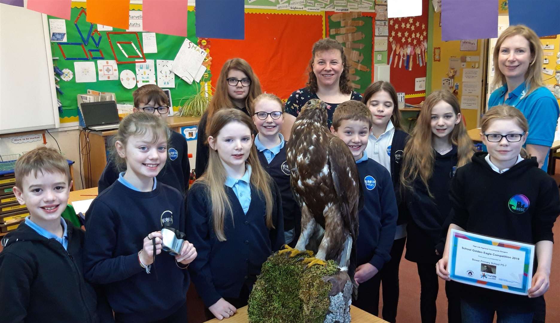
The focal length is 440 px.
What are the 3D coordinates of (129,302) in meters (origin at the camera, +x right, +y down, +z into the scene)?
(-0.55, 0.52, 1.63)

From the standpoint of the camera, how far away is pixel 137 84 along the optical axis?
4906mm

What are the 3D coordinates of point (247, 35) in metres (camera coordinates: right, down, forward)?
(-0.41, -1.60, 5.59)

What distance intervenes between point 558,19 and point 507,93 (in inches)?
16.6

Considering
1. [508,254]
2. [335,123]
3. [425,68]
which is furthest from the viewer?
[425,68]

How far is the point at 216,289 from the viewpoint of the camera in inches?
73.0

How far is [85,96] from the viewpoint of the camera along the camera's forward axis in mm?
4480

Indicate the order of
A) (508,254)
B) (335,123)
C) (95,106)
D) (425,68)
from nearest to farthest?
(508,254)
(335,123)
(95,106)
(425,68)

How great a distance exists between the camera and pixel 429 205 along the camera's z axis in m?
2.27

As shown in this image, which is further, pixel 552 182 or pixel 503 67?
pixel 503 67

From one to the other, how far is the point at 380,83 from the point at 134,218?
1.54m

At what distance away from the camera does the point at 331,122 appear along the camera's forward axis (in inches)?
96.3

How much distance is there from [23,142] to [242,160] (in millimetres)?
3524

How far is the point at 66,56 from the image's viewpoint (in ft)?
14.5

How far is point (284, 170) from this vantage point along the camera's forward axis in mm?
2201

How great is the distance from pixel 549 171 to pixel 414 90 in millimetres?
2676

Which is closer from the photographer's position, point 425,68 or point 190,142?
point 190,142

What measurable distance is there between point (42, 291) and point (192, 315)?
174 cm

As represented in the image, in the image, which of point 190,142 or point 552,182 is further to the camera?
point 190,142

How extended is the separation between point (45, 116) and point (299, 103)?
9.92 feet

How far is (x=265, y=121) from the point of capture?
2.16 m

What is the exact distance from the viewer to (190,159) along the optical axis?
201 inches

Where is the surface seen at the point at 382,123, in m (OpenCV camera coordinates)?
(0.56, -0.21, 2.43)
